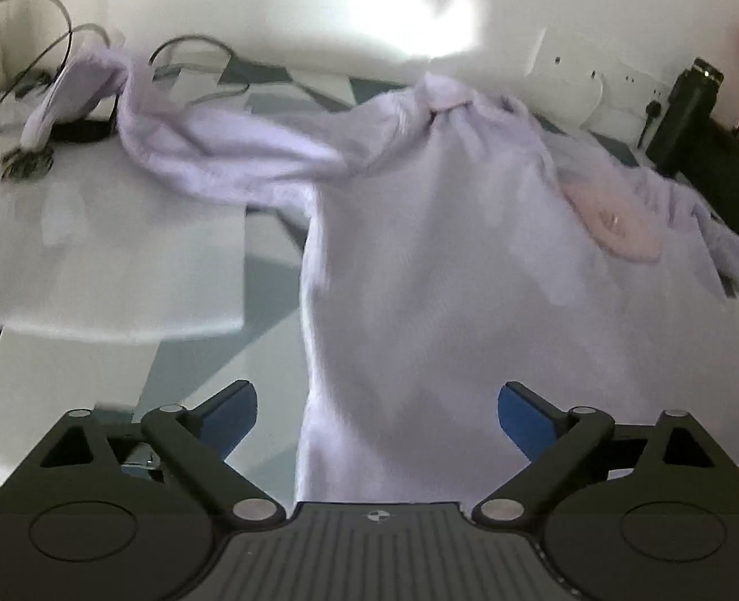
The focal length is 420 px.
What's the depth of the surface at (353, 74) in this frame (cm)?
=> about 58.3cm
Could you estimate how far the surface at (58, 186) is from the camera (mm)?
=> about 260mm
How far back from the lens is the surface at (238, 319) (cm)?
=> about 23.9cm
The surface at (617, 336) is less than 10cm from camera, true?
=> nope
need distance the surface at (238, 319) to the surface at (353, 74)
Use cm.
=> about 49.5cm
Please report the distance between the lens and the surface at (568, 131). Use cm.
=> about 62.8cm
